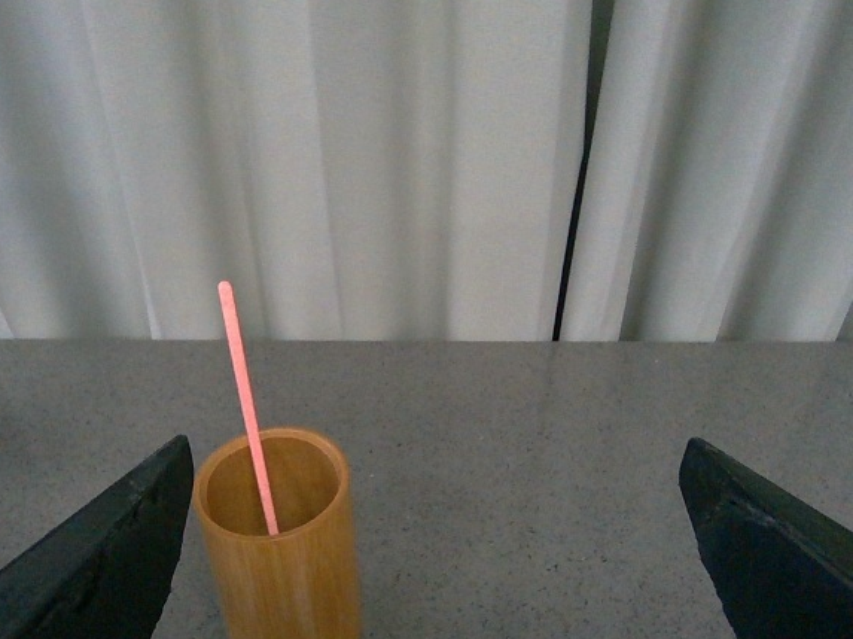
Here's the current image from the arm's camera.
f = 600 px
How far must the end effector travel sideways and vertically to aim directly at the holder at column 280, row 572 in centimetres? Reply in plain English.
The move is 5.4 cm left and 17.1 cm down.
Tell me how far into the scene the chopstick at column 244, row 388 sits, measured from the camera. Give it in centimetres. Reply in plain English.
Maybe 31.4 cm.
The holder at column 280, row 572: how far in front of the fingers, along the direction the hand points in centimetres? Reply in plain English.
Roughly 10.4 cm.
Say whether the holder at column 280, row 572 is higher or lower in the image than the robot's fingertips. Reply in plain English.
In the image, the holder at column 280, row 572 appears lower than the robot's fingertips.
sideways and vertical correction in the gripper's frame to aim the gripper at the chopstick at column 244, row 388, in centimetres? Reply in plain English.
The alignment correction needed for the chopstick at column 244, row 388 in gripper coordinates is 7.9 cm left and 11.8 cm down.
